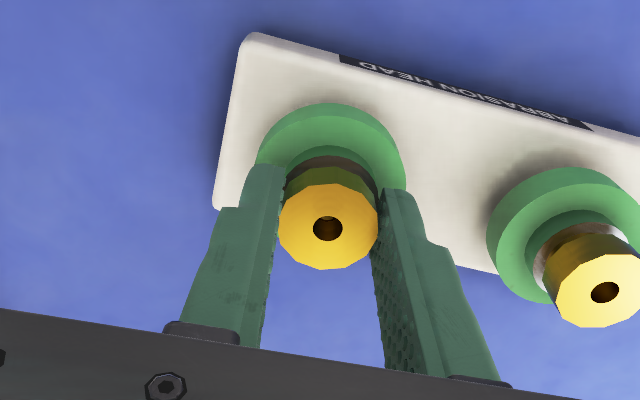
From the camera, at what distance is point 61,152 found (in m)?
0.209

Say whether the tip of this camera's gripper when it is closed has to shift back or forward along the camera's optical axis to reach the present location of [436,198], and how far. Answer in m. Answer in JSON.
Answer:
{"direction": "forward", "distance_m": 0.039}

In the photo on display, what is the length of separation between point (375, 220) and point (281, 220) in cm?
2.7

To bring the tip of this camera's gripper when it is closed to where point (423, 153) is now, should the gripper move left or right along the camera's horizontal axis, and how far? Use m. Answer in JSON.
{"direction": "right", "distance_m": 0.036}

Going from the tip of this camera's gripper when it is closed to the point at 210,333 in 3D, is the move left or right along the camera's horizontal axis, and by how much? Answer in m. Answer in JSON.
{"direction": "left", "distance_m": 0.020}

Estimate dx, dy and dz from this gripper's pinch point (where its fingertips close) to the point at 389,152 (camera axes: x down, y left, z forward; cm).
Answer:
(-1.7, -2.0, 0.3)

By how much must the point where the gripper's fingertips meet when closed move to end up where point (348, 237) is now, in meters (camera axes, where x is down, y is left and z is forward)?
(0.010, -0.006, -0.011)

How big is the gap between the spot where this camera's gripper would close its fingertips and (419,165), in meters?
0.050

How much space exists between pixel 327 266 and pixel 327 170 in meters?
0.029

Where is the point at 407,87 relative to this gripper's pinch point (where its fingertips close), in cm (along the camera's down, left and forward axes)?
(-4.1, -2.8, 1.9)

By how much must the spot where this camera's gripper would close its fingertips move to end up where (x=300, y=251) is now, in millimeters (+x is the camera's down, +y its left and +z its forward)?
(14, 8, -8)

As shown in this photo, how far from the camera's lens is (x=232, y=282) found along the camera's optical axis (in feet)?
0.308

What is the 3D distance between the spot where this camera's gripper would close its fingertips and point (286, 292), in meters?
0.106

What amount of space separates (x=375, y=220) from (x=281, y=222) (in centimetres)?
2.7

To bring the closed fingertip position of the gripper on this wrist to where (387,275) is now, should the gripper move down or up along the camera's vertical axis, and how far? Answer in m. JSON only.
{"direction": "down", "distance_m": 0.018}

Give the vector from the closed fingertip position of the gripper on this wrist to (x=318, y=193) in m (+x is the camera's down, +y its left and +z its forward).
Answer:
(-0.003, 0.003, -0.018)

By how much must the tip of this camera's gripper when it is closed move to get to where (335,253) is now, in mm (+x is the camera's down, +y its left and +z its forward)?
(15, -2, -8)

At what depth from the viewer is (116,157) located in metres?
0.210

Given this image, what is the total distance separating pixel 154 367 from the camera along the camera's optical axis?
59mm

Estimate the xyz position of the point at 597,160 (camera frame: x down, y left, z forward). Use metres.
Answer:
(-0.015, -0.105, 0.183)
